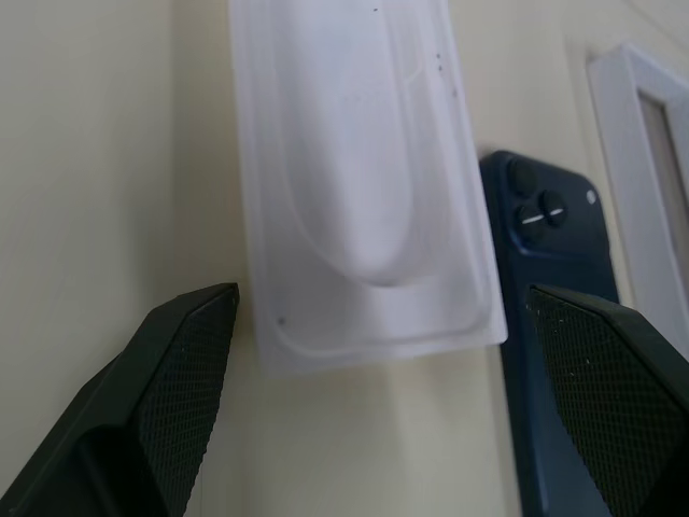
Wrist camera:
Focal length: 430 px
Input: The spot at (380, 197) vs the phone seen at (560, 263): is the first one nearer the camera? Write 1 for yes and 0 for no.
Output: 1
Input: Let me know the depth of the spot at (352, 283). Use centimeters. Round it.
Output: The spot at (352, 283) sits about 12 centimeters away.
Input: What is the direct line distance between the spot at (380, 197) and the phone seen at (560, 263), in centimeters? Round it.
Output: Estimated: 9 centimeters.
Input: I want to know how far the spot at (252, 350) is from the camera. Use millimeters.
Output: The spot at (252, 350) sits about 98 millimeters away.
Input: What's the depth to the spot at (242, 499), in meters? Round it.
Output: Approximately 0.09 meters.
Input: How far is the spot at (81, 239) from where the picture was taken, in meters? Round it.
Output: Around 0.09 meters.
